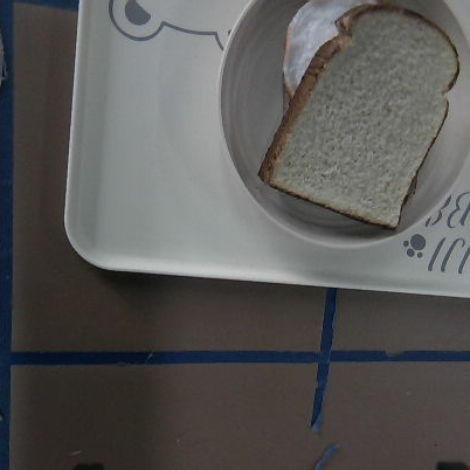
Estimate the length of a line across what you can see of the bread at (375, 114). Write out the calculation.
Physical size ≈ 9.0 cm
Edges: (301, 81), (433, 140)
Size in the image = sqrt((433 - 301)^2 + (140 - 81)^2) = 145 px
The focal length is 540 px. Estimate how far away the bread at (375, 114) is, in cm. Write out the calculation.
Depth = focal length * physical size / size in the image = 540 * 9.0 / 145 = 33.5 cm
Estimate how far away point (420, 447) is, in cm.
49.9
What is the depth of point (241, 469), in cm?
45.7
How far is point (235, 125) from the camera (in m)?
0.40
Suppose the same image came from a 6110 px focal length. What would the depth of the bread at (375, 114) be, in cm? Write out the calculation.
Depth = focal length * physical size / size in the image = 6110 * 9.0 / 145 = 379.2 cm
